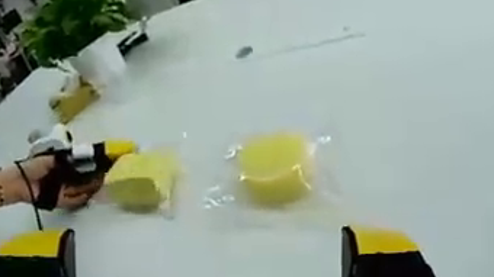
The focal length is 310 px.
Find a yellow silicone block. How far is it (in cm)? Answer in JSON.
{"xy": [273, 161], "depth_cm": 31.1}
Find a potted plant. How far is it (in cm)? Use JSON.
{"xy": [74, 22], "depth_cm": 69.9}
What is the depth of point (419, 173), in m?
0.248
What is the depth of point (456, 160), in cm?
23.0
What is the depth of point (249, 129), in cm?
43.0
